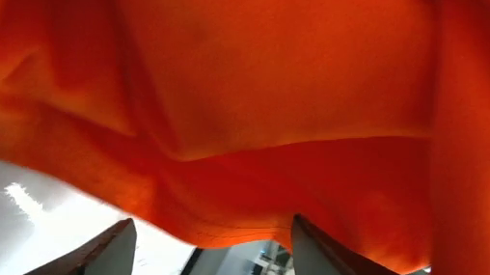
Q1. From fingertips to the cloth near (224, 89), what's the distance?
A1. That's about 6.6 centimeters.

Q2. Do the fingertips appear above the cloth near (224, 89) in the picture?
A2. No.

